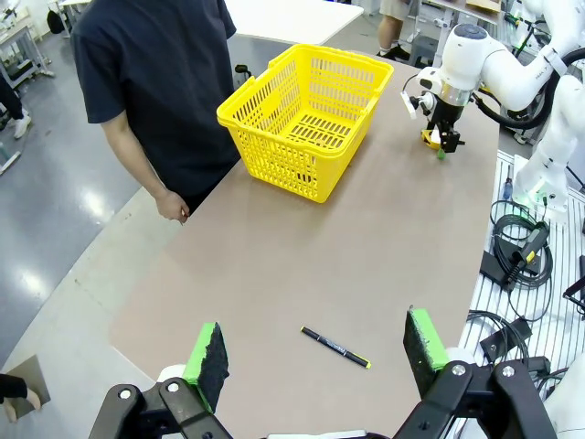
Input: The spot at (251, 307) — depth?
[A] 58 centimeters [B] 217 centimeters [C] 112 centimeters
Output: [A] 58 centimeters
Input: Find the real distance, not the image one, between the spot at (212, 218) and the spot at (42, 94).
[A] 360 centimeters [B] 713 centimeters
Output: [A] 360 centimeters
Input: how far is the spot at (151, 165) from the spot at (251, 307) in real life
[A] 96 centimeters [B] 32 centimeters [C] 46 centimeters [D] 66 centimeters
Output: [C] 46 centimeters
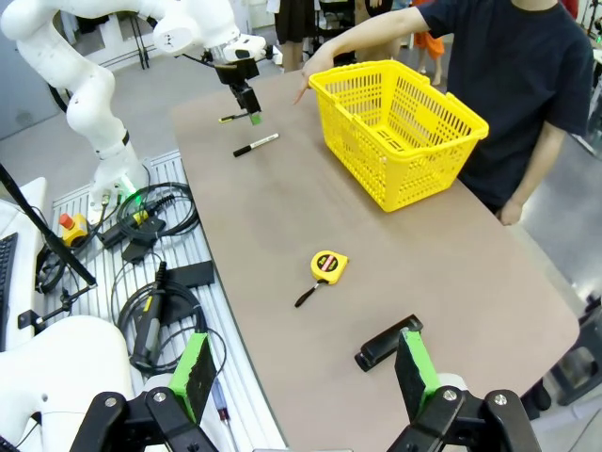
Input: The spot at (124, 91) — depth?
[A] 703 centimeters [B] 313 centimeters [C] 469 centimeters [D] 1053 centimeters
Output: [B] 313 centimeters
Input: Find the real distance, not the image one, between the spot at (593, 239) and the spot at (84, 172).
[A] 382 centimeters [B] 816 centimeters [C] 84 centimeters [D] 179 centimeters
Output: [A] 382 centimeters
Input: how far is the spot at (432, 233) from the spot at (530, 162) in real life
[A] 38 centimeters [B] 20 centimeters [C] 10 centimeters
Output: [A] 38 centimeters
